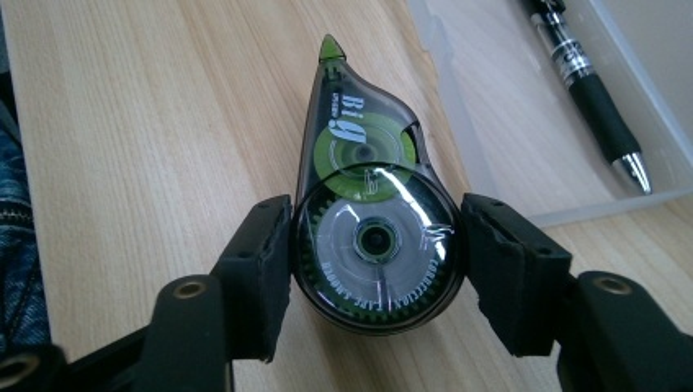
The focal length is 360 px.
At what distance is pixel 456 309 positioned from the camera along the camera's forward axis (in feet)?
0.41

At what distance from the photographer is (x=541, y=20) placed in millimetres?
166

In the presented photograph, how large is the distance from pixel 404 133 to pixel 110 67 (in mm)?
152

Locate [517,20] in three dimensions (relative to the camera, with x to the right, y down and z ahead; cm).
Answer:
(8.6, -8.8, 17.7)

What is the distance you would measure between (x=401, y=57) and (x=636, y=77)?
0.11 meters

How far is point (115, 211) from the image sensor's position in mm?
140

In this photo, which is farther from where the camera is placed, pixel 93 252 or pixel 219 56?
pixel 219 56

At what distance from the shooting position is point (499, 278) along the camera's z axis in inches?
2.97

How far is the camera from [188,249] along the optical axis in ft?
0.44

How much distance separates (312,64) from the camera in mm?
167

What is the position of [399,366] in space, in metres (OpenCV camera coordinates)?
(0.018, 0.057, 0.118)

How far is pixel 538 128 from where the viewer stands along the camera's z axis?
0.503ft

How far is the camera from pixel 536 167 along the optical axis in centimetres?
14.6

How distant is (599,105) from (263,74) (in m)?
0.14

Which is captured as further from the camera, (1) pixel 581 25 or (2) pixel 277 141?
(1) pixel 581 25

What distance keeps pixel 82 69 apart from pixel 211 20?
0.06 m

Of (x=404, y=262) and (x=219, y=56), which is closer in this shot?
(x=404, y=262)

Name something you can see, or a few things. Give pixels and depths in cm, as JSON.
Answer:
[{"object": "tape dispenser", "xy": [371, 221], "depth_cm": 8.6}]
